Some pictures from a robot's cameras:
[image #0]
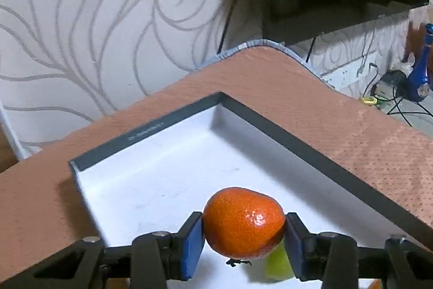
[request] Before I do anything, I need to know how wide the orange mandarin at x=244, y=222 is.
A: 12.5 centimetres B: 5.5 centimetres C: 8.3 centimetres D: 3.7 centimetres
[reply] D
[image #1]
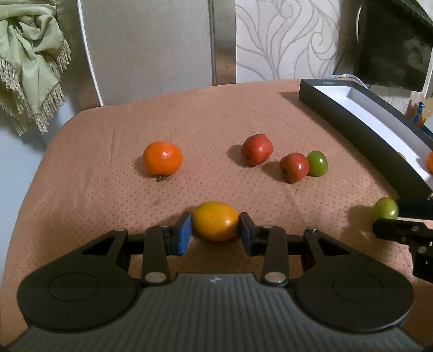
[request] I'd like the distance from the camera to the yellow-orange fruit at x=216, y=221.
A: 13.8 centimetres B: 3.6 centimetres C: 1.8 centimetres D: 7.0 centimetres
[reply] A
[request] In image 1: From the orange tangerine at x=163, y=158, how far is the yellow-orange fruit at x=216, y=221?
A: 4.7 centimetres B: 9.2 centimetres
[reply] B
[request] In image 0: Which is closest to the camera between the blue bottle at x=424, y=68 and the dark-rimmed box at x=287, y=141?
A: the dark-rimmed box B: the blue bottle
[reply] A
